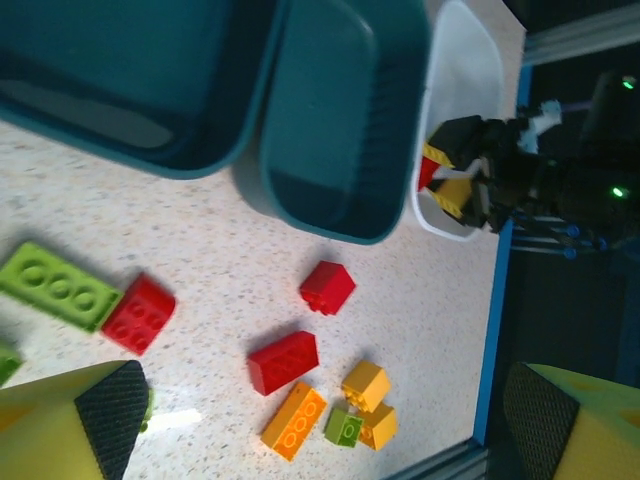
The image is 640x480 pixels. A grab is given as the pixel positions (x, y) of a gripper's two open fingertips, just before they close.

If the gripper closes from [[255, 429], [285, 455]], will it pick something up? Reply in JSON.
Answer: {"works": true}

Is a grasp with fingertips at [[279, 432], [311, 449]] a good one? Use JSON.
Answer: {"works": false, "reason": "finger_hits_object"}

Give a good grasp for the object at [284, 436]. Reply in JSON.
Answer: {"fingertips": [[265, 453], [311, 381]]}

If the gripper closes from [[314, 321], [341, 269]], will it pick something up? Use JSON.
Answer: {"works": true}

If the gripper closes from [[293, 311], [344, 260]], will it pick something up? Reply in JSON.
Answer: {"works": true}

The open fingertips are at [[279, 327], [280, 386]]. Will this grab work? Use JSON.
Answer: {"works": true}

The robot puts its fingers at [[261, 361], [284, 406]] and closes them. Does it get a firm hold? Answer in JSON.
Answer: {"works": false, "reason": "finger_hits_object"}

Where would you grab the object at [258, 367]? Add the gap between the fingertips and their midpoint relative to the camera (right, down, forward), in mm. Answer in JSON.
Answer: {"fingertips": [[265, 328], [284, 390]], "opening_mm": 68, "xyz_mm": [-41, 111, 356]}

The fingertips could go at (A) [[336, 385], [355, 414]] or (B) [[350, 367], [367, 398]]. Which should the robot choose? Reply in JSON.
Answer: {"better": "B", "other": "blocked"}

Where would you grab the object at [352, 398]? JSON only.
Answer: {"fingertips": [[341, 405], [376, 362]]}

